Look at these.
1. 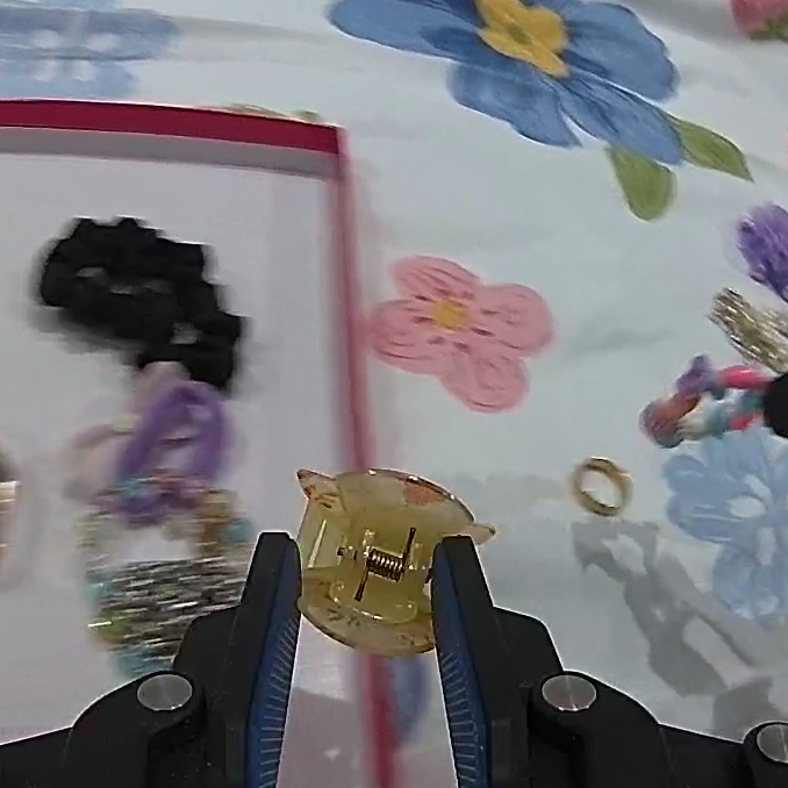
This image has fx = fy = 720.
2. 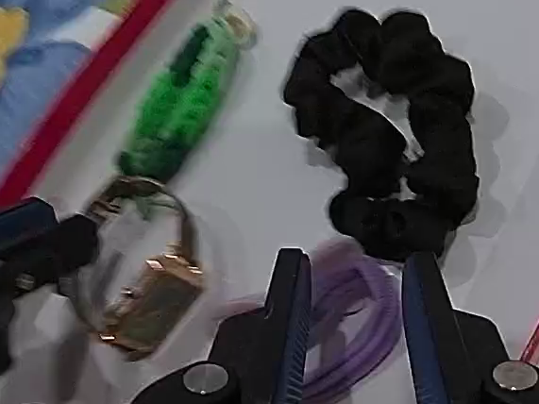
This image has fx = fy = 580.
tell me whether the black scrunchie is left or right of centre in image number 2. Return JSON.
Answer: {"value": "right"}
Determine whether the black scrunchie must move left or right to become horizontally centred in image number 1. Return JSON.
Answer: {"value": "right"}
